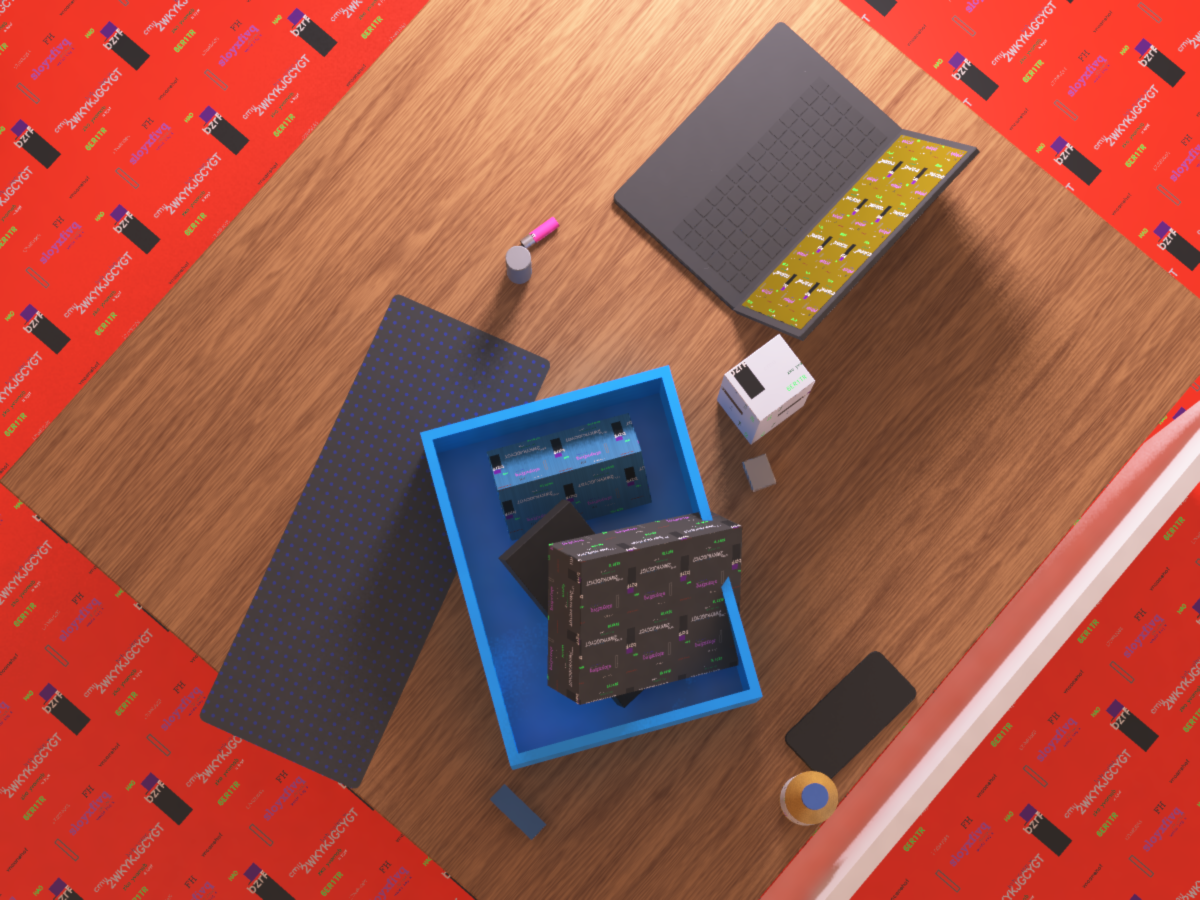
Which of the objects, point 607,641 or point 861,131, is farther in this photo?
point 861,131

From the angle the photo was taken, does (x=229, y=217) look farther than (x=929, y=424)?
Yes

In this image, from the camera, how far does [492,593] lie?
11.818ft

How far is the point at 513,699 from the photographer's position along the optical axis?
3.585 m

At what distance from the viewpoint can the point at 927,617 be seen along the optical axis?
3.605m

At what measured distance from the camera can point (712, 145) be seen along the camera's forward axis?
3.671 metres

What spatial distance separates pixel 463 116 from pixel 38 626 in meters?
1.189

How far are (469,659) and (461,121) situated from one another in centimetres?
65.6

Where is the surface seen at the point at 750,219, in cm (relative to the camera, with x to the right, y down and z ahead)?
(18.2, -27.9, 365.9)

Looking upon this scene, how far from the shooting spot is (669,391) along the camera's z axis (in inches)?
138.55

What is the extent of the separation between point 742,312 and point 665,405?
0.487 ft

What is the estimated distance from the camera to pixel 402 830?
3.566m

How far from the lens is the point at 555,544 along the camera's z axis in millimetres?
3414

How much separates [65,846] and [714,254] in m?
1.421

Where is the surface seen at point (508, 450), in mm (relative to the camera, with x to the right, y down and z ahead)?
(-107, 1, 3549)

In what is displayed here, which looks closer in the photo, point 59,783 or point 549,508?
point 549,508

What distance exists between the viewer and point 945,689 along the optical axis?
4.231 metres
